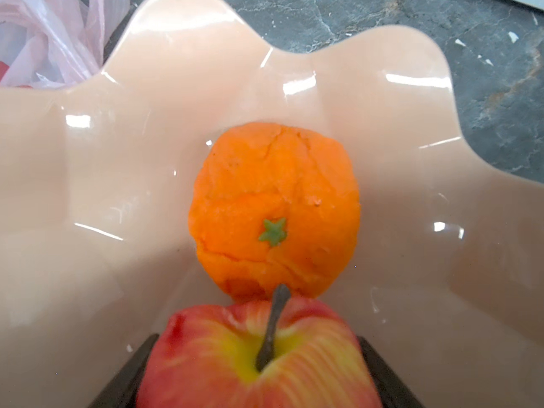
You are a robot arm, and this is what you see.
Q1. 1 centimeter forward along the gripper axis — would that still leave it short of the peach dish near (4, 196)?
A1. yes

Q2. my fingertips and the red apple near (256, 384), less than 2 centimeters apart?
A2. no

Q3. how much do i slide the jaws over and up or down so they're lined up on the peach dish near (4, 196)
(in cm) Tell me briefly.
A3. Shift 9 centimeters left and 4 centimeters up.

